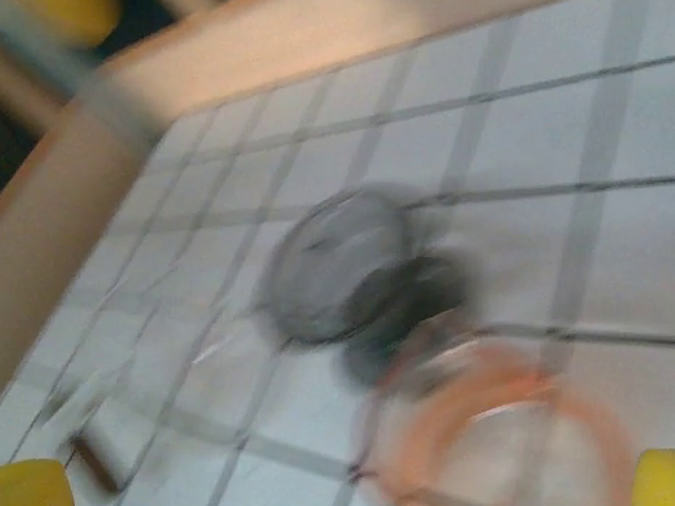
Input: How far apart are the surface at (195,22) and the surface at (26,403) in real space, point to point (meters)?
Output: 0.458 m
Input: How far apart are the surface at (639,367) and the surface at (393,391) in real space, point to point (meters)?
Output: 0.135 m
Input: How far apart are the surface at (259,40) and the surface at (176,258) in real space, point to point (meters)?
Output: 0.256 m
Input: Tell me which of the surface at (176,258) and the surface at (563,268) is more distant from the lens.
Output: the surface at (176,258)
